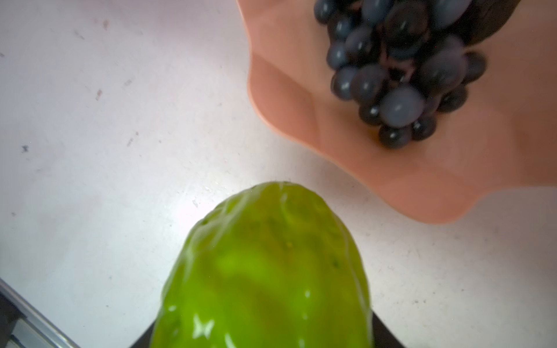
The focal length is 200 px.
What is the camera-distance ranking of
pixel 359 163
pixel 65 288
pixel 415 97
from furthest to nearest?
pixel 65 288, pixel 359 163, pixel 415 97

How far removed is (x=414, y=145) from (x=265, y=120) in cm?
10.8

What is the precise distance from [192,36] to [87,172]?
168 millimetres

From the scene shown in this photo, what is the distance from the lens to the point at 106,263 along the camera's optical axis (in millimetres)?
204

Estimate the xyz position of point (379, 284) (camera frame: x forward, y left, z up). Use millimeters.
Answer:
(164, -94, -87)

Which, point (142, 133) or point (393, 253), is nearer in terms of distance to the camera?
point (393, 253)

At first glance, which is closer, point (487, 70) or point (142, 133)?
point (487, 70)

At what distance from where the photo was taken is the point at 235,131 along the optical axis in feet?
0.582

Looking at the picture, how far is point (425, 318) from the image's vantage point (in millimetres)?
160

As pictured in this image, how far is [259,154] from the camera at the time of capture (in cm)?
17.5

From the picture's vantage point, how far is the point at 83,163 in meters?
0.203

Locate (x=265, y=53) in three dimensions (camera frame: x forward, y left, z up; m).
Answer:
(0.123, 0.001, 0.071)

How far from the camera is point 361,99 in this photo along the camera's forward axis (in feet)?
0.341

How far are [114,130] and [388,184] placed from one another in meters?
0.242

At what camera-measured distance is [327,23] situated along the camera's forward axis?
5.27 inches

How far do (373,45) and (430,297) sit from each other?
7.24 inches

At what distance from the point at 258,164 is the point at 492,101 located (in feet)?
0.564

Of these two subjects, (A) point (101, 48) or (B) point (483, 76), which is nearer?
(B) point (483, 76)

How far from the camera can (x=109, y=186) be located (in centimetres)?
19.9

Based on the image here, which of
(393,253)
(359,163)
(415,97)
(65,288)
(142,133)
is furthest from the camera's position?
(65,288)

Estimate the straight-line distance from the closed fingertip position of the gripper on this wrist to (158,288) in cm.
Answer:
16.0

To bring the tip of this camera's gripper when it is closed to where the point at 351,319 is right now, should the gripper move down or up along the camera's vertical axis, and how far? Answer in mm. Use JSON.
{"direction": "up", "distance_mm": 17}

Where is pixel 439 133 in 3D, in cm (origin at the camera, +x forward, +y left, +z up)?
(13.7, -12.1, 2.6)

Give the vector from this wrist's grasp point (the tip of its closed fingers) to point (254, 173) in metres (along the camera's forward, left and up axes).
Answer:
(0.082, 0.011, 0.050)

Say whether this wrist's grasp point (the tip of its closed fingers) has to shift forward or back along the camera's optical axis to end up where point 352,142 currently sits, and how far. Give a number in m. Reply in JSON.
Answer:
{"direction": "forward", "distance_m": 0.032}

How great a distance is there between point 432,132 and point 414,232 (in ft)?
0.264

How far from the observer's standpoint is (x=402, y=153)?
129 mm
